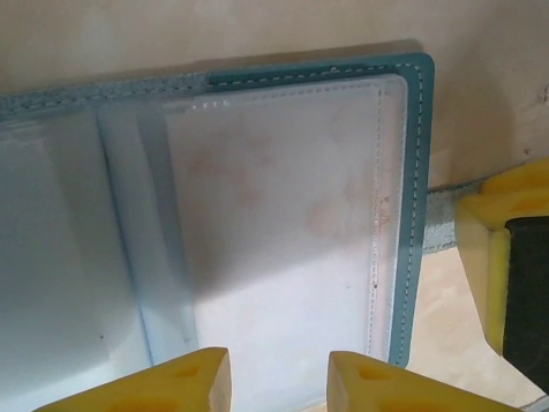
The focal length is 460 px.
i need the depth for the point at [504, 402]
197 mm.
Looking at this photo, what's the depth of the point at [218, 73]?
101 mm.
Tell me how far into the scene the point at [308, 223] sits, measured from the camera.
119 mm.
Compared to the point at [328, 232], how much farther from the lens is the point at [384, 334]?
24 mm.
At what distance from the camera does the point at [495, 121] appear?
135 mm.
